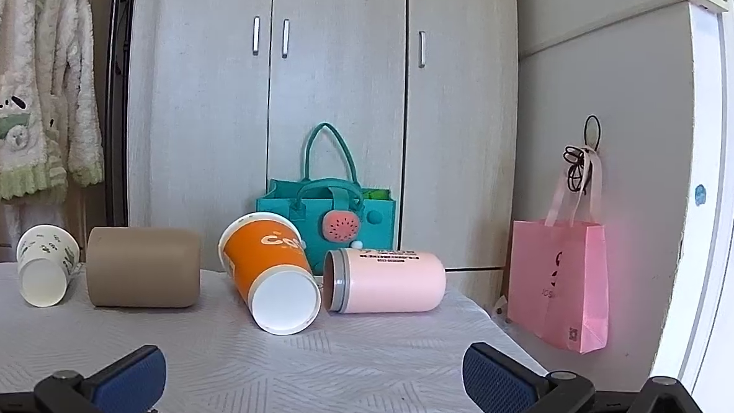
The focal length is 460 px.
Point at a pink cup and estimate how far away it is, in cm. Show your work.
Location: (384, 281)
Edge pixels: (384, 250), (384, 313)
Span in pixels = 313 - 250 = 63 px
Physical span ~ 5.8 cm
Distance from the camera = focal length * physical span / span in pixels = 460 * 5.8 / 63 = 42.3 cm
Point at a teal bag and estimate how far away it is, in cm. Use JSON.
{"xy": [329, 215], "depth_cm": 93.6}
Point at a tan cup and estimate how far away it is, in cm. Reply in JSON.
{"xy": [142, 267], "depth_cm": 38.6}
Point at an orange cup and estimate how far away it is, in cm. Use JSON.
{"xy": [273, 277], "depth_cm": 36.7}
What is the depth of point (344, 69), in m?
1.089
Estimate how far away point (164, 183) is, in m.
1.086
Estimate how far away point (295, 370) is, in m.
0.321
